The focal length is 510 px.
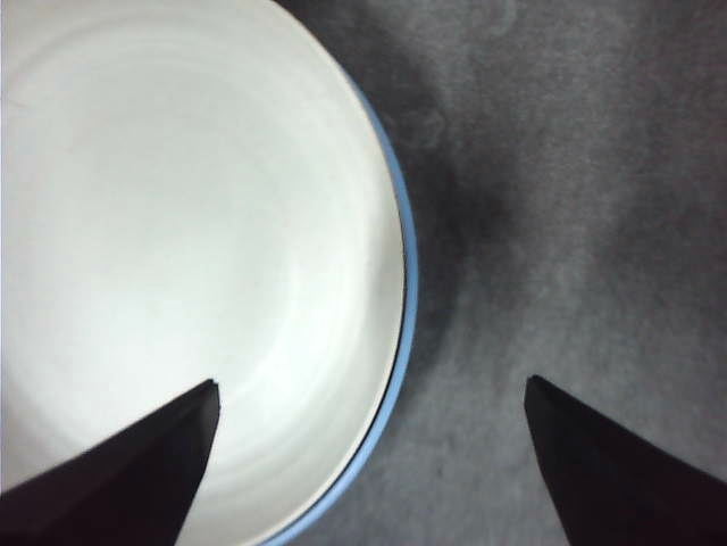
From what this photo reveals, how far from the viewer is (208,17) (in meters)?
0.175

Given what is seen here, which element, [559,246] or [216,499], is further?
[216,499]

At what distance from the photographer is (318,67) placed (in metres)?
0.156

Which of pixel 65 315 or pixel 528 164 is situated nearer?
pixel 528 164

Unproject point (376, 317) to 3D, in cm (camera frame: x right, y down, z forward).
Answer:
(0.1, 1.5, 16.2)

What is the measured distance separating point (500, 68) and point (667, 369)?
0.108m

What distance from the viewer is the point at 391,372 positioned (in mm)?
152

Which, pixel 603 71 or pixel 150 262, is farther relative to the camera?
pixel 150 262

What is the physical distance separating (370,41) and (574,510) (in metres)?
0.157

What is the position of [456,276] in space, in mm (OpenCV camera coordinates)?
(28, 2, 173)

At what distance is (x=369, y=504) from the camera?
18.3 centimetres

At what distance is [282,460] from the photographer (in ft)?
0.586

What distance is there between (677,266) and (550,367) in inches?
1.91

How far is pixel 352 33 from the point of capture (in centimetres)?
18.4

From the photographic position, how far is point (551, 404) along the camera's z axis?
0.106 metres

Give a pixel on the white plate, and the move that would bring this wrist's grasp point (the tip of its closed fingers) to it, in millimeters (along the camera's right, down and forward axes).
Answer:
(193,228), offset (-68, -46, 71)

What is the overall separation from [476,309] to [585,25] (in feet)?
0.317

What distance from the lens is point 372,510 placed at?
0.182 metres
